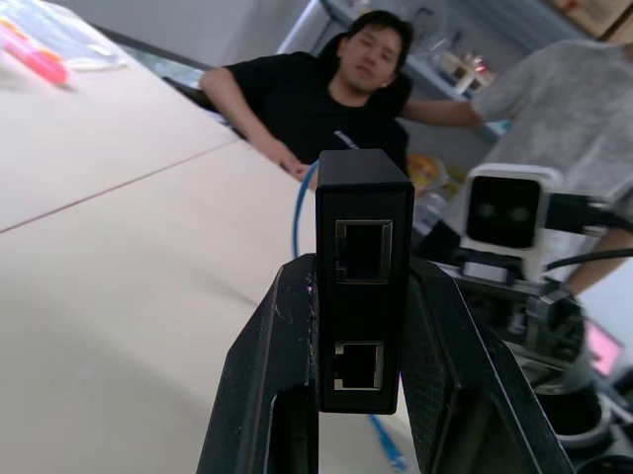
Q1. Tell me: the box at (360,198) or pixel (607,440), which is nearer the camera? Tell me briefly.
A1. the box at (360,198)

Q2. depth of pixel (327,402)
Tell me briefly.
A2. Its depth is about 9.3 centimetres.

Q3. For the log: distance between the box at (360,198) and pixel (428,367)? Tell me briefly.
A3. Close to 3.5 centimetres.

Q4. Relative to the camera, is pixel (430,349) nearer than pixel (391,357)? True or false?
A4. True.

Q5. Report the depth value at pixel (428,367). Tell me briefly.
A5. Pixel (428,367) sits about 6.8 centimetres away.

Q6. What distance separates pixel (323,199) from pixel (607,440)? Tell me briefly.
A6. About 29.7 centimetres.

